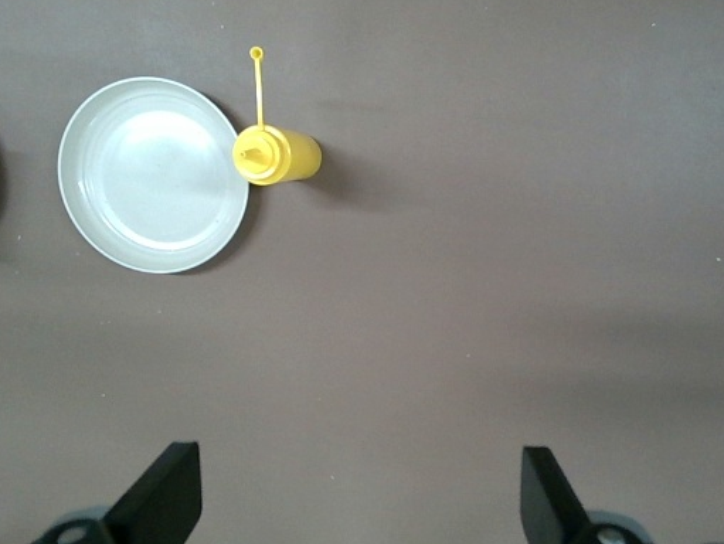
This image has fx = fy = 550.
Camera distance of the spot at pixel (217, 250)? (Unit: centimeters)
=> 57.5 centimeters
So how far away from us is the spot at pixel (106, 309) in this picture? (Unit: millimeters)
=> 628 millimeters
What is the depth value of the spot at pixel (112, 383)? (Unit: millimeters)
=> 644 millimeters
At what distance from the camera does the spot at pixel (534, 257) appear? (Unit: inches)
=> 22.1 inches
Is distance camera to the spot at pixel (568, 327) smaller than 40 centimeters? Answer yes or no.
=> no
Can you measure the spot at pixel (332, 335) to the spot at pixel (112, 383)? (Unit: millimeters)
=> 260 millimeters
